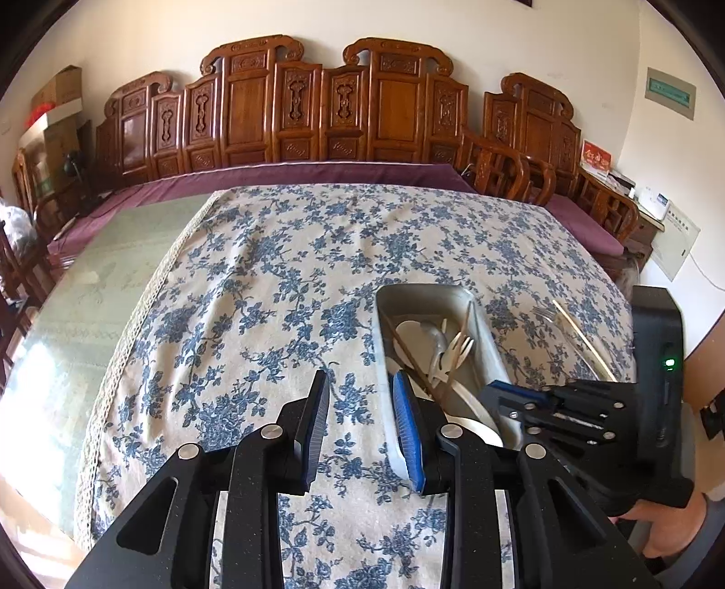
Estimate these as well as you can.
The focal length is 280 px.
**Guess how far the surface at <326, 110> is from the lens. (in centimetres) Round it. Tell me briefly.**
Its depth is about 108 cm.

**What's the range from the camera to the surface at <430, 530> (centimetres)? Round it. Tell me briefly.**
Somewhere near 17 cm.

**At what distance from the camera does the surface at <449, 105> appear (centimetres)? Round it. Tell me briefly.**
The surface at <449, 105> sits about 109 cm away.

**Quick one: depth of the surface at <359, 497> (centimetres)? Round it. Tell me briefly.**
Estimated at 20 cm.

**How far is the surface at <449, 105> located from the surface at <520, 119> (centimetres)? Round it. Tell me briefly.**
I get 42 cm.

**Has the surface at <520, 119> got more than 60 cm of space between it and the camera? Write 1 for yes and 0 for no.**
1

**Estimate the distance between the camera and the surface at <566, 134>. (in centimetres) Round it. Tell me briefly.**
112 cm or so.

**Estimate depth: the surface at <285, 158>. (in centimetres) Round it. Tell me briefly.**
Maybe 118 cm.

